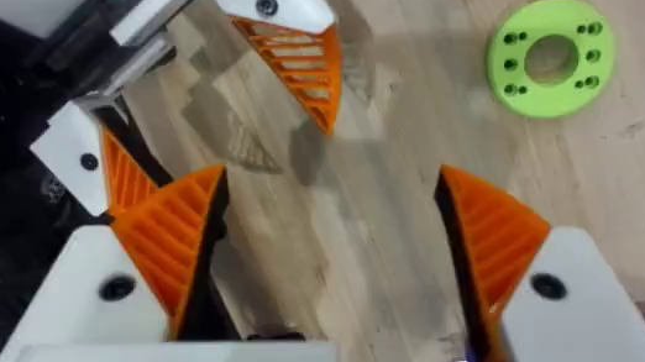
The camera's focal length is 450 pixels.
distance to pixel <606, 187> minus distance to pixel <274, 46> ... 14.3 centimetres.
pixel <314, 204> camera depth ... 42.5 centimetres.
nearer of pixel <237, 269> and pixel <269, 10> ... Pixel <269, 10>.
pixel <169, 99> depth from viewpoint ... 42.3 centimetres.
pixel <319, 336> camera range ... 46.2 centimetres.
d(pixel <269, 10>, pixel <169, 99>) ... 23.6 centimetres.
